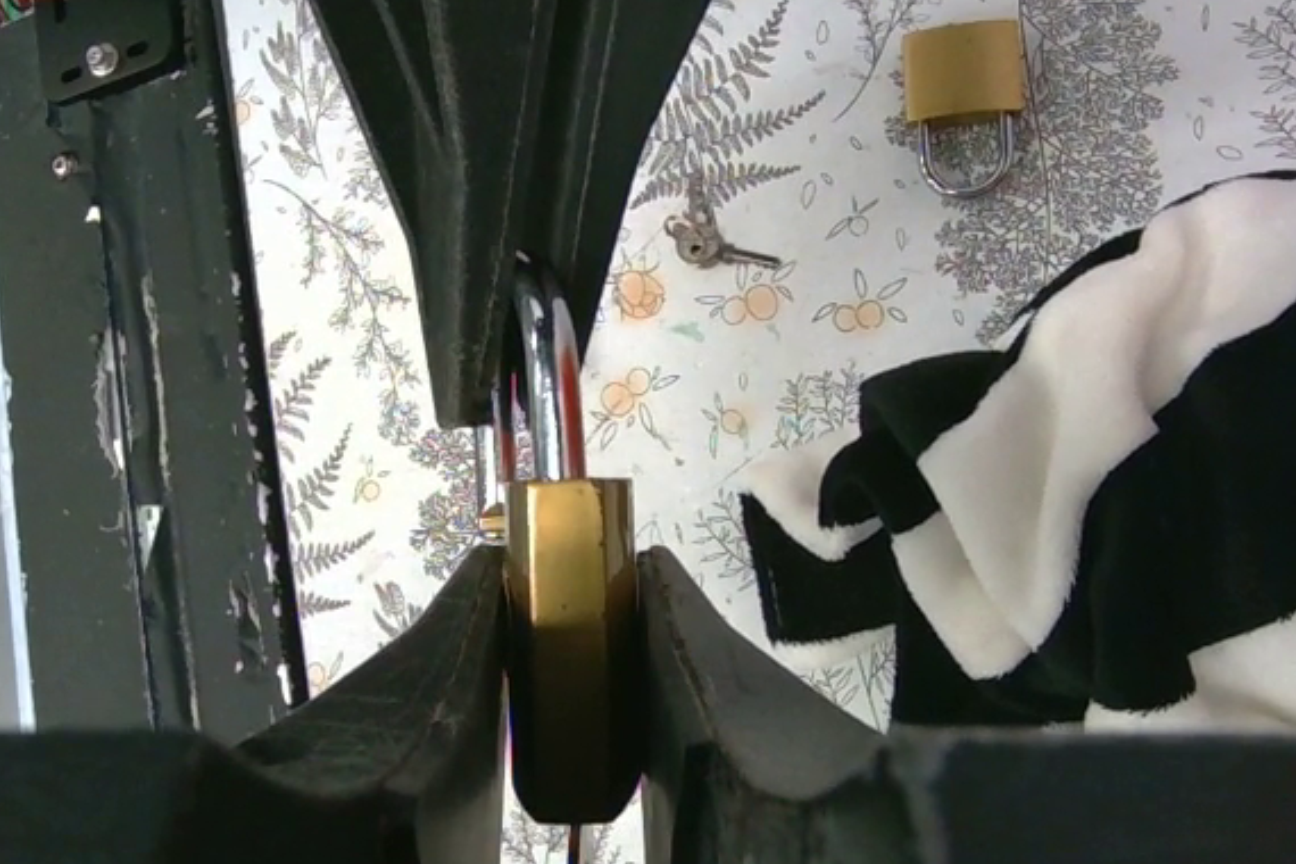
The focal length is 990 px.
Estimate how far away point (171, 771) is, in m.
0.038
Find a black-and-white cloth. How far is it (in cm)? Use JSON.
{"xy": [1165, 519], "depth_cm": 22.7}
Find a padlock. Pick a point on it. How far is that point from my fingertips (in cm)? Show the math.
Where the fingertips would meet: pixel (577, 566), depth ≈ 14.9 cm
Padlock: pixel (965, 76), depth ≈ 32.1 cm
Forward = object depth − fingertip depth = 32.1 − 14.9 = 17.2 cm
Right of the fingertips ≈ 12.6 cm
Down from the fingertips ≈ -13.9 cm
Distance = √(forward² + right² + down²) = √(17.2² + 12.6² + (-13.9)²) = 25.5 cm
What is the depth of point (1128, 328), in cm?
24.5
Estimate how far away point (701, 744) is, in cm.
8.0
